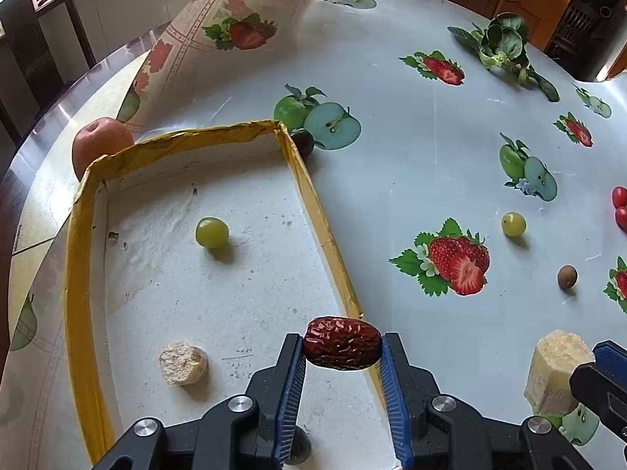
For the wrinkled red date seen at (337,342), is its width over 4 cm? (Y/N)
N

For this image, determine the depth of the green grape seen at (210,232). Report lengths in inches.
about 8.9 in

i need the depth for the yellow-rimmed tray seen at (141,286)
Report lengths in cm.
about 21.7 cm

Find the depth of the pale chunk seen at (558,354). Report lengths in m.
about 0.125 m

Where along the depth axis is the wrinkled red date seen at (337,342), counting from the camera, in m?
about 0.113 m

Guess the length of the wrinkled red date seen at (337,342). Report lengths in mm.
about 28 mm

